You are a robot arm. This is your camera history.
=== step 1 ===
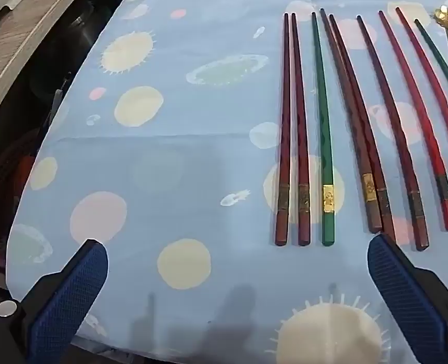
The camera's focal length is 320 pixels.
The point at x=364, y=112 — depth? 0.224 metres
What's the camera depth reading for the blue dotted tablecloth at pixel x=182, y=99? 0.270 metres
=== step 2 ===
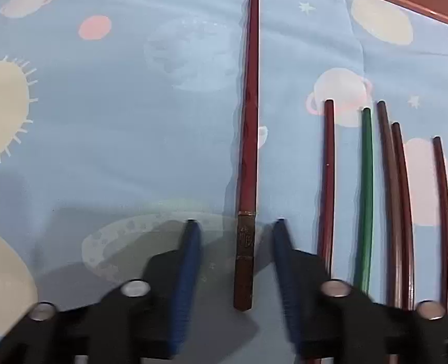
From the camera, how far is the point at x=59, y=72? 0.145 metres
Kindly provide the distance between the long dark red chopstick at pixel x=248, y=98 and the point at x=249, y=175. 0.039 metres
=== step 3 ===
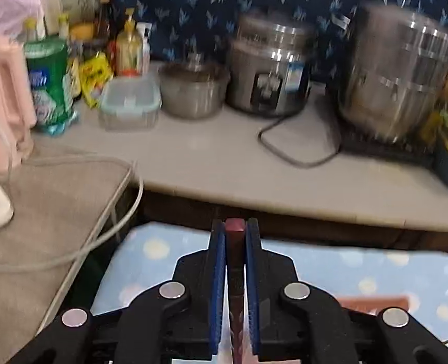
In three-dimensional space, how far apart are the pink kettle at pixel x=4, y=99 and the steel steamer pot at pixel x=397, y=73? 0.816 metres
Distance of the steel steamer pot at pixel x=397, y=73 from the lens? 0.616 metres
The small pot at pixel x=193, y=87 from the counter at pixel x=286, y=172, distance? 0.305 metres
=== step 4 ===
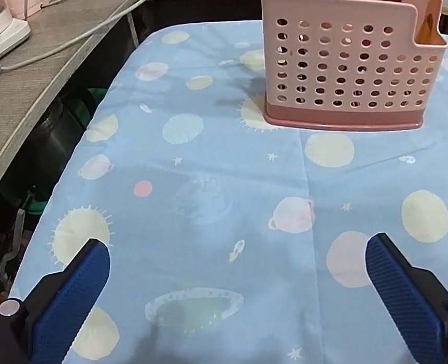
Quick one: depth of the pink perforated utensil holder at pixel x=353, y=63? 0.259 metres
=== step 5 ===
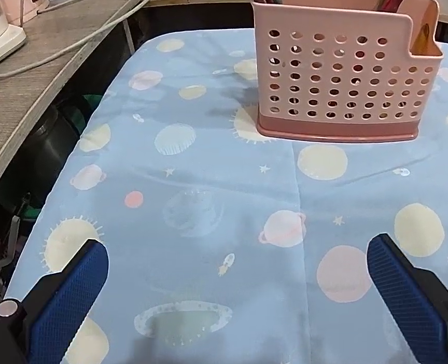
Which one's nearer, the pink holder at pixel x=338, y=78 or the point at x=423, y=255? the point at x=423, y=255
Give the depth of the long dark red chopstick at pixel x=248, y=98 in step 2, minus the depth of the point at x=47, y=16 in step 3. -0.608 metres
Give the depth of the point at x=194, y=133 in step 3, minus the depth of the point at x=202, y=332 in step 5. 0.538 metres
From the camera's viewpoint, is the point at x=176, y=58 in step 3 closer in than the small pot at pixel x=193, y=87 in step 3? no
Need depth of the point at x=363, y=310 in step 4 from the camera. 0.213 metres
